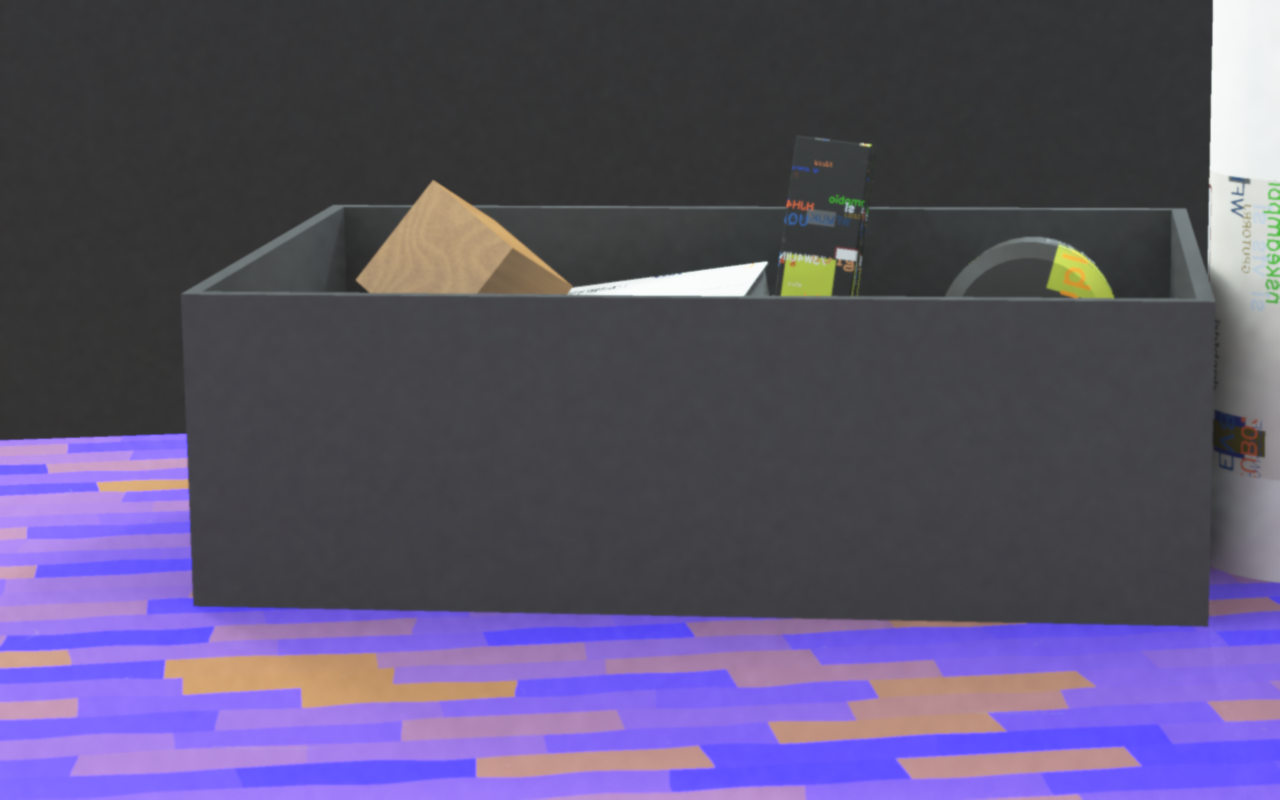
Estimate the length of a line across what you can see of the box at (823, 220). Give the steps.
Physical size ≈ 3.3 cm
Edge pixels: (785, 215), (866, 226)
Size in the image = √((866 - 785)² + (226 - 215)²) = 82 px
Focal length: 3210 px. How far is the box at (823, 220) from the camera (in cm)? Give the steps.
Depth = focal length × physical size / size in the image = 3210 × 3.3 / 82 = 129.2 cm
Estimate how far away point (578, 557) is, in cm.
119.8
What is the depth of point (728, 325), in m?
1.17
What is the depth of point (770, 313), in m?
1.17
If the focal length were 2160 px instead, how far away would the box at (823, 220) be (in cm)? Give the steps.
Depth = focal length × physical size / size in the image = 2160 × 3.3 / 82 = 86.9 cm
